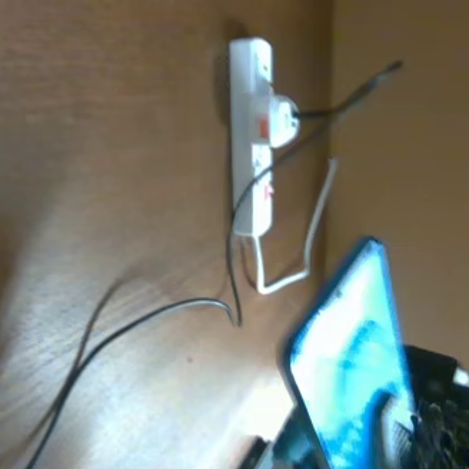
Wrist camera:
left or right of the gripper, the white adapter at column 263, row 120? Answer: Right.
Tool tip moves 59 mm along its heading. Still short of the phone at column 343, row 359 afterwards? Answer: Yes.
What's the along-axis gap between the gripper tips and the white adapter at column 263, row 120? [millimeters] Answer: 400 mm.
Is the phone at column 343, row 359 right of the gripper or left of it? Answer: Right.
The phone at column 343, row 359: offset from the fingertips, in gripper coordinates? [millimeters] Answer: 58 mm right, then 54 mm down, then 88 mm forward.
